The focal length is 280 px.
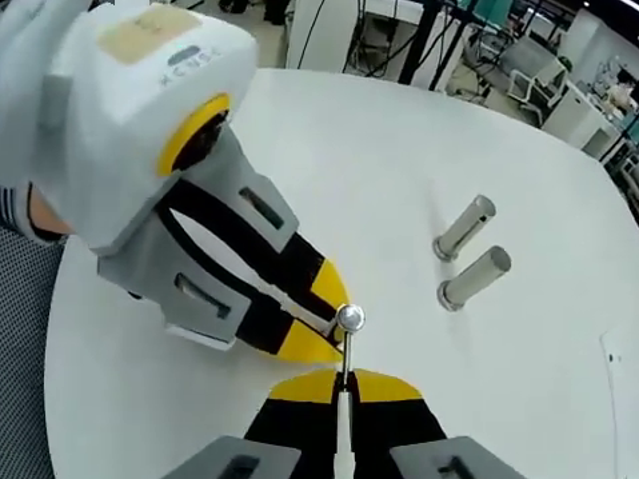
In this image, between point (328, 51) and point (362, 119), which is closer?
point (362, 119)

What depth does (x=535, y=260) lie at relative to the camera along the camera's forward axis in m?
0.245

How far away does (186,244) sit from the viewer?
0.347 feet

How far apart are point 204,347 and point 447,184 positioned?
0.897 feet

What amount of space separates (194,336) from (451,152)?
1.112 feet

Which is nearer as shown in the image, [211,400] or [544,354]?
[211,400]

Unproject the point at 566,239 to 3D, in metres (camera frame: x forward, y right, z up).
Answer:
(0.280, 0.340, 0.003)

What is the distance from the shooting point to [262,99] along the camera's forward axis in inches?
12.26

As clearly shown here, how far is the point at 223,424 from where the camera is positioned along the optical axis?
5.33 inches

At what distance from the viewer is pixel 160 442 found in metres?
0.119

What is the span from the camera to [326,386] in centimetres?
9.3

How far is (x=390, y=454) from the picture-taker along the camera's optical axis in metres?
0.051

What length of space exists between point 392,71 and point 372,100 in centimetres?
183.9

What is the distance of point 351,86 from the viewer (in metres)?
0.365

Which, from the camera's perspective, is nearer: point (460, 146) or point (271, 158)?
point (271, 158)

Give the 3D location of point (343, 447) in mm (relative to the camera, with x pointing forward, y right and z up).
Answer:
(137, 13, -126)

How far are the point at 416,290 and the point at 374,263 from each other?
3.9 centimetres
